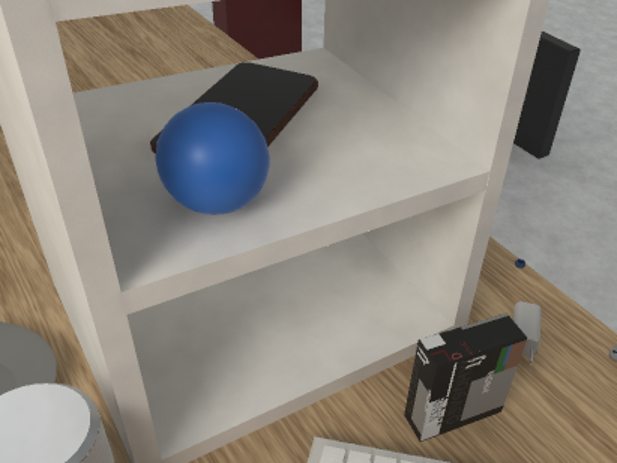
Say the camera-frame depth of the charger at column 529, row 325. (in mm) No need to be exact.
Approx. 558 mm.

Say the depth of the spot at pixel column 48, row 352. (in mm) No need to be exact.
Approx. 537 mm.

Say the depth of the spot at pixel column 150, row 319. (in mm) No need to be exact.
Approx. 566 mm.

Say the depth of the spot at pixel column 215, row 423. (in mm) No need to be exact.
Approx. 482 mm.

